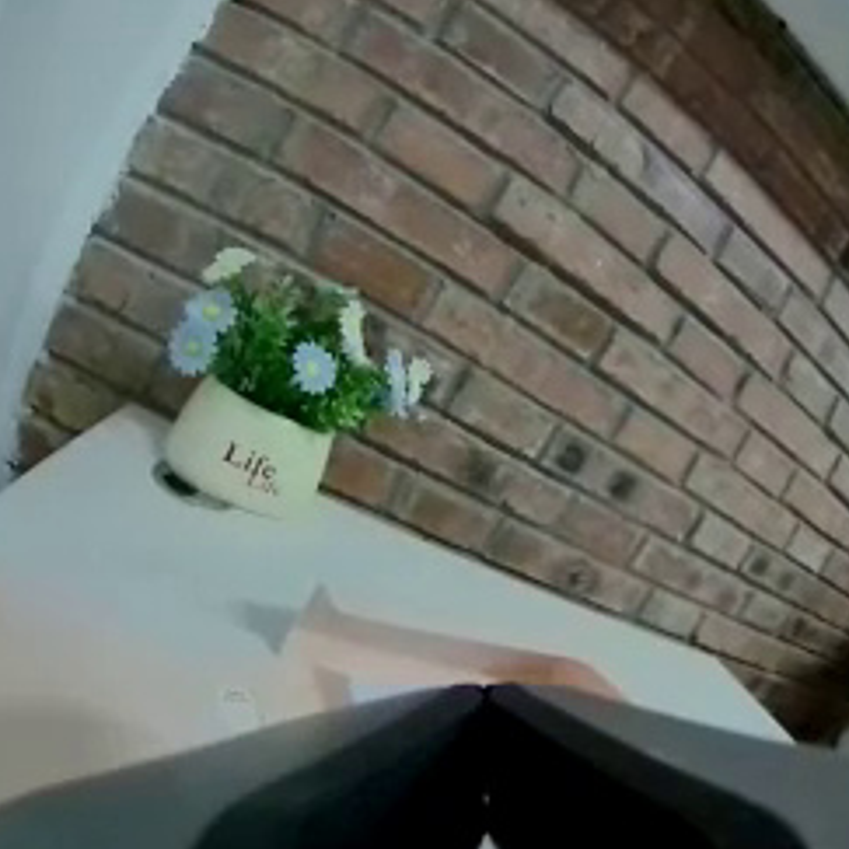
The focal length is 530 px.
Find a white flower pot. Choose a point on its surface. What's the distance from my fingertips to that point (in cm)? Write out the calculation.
Where the fingertips would meet: at (502, 657), depth ≈ 11.0 cm
White flower pot: at (249, 459), depth ≈ 36.3 cm
Ahead = object depth - fingertip depth = 36.3 - 11.0 = 25.3 cm
Right of the fingertips ≈ -16.4 cm
Down from the fingertips ≈ -2.2 cm
Distance = √(ahead² + right² + down²) = √(25.3² + (-16.4)² + (-2.2)²) = 30.2 cm
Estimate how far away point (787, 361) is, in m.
0.594
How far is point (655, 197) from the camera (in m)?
0.499
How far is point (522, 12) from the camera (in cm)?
41.9
